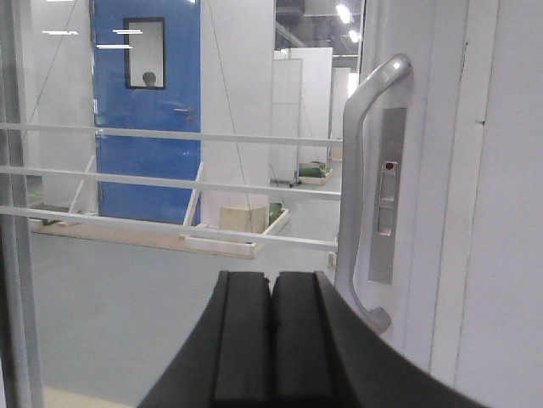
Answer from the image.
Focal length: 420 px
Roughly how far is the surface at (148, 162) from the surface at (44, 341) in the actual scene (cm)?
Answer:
37.3 cm
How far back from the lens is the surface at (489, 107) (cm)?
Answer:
43.8 cm
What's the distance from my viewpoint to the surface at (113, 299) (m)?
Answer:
0.652 m
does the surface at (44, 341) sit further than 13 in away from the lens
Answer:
yes
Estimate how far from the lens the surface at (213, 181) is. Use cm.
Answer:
59.3 cm
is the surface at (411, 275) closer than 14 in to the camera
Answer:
no
